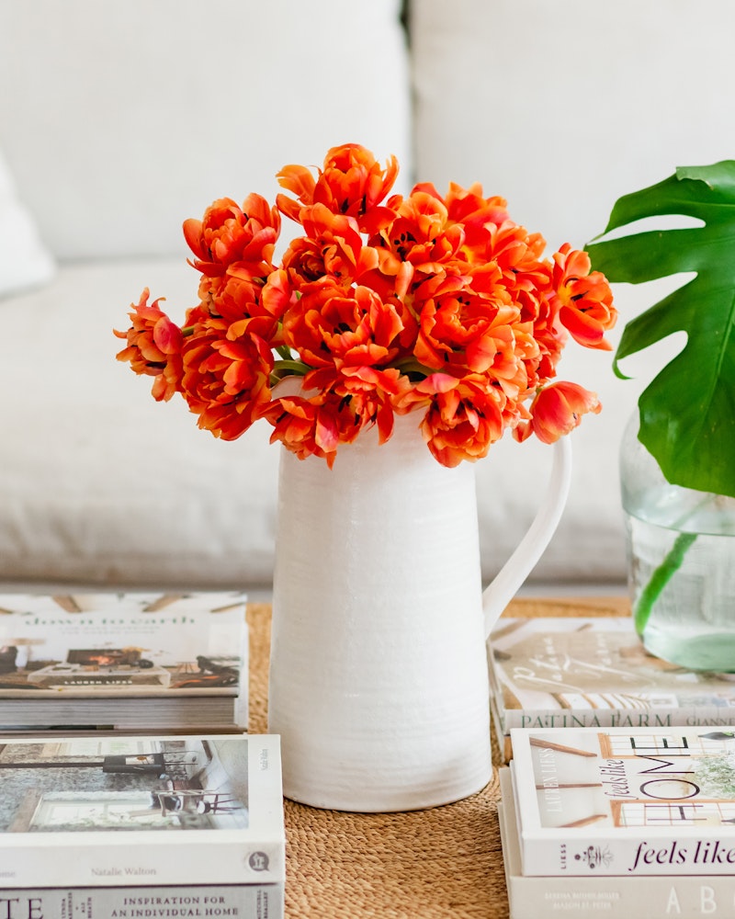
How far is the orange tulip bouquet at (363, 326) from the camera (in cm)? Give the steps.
Opposite edges: (140, 295), (600, 408)
True size: about 30.6 cm
Size in the image = sqrt((600 - 140)^2 + (408 - 295)^2) = 474 px
Focal length: about 2300 px
Distance from the camera = focal length * true size / size in the image = 2300 * 30.6 / 474 = 148.5 cm
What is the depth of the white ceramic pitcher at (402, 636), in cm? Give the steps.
Opposite edges: (417, 412), (417, 808)
True size: about 26.7 cm
Size in the image = 808 - 412 = 396 px
Distance from the camera = focal length * true size / size in the image = 2300 * 26.7 / 396 = 155.1 cm
